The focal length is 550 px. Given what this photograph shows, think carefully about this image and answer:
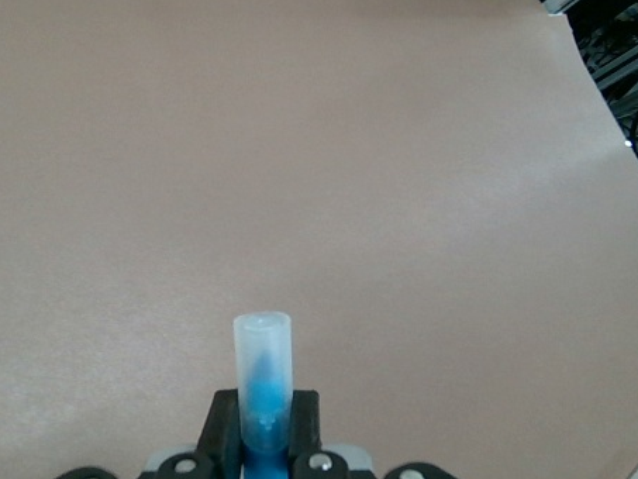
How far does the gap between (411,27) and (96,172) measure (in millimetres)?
338

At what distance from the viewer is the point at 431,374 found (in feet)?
1.285

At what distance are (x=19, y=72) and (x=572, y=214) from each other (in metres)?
0.492

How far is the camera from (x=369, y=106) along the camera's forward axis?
45.0 cm

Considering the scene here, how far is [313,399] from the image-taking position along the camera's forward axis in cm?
15.6

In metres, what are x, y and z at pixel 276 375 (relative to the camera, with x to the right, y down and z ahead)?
(-0.011, 0.036, 0.145)

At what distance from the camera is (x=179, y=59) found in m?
0.371

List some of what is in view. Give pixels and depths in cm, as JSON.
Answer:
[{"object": "blue marker", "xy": [265, 375], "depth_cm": 14.4}]

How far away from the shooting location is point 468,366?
411mm

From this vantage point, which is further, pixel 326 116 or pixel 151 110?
pixel 326 116

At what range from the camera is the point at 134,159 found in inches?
13.00

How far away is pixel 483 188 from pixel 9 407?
39.6 cm

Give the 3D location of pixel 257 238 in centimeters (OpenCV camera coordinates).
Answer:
(-4.1, -0.1, 35.6)

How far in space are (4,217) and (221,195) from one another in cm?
12.7

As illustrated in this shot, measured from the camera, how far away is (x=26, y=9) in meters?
0.326

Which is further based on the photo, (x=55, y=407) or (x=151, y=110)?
(x=151, y=110)

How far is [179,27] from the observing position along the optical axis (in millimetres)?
379

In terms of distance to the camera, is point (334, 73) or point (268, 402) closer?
point (268, 402)
